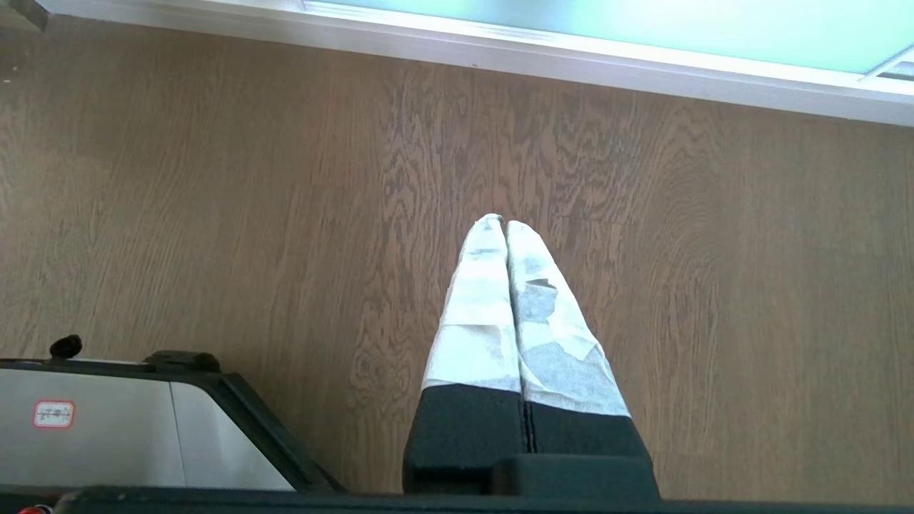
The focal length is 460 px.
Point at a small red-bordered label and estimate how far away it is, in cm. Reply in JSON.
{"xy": [55, 411], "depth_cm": 38.7}
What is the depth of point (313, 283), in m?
0.673
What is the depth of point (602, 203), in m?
0.711
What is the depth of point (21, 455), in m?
0.384
